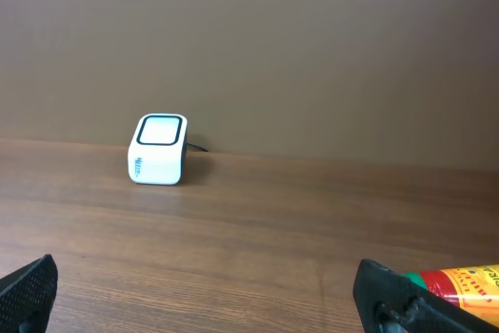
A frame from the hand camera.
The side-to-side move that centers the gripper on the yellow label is 24.0 cm to the right.
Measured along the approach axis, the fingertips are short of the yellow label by 12.8 cm.
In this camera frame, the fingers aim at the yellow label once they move down.
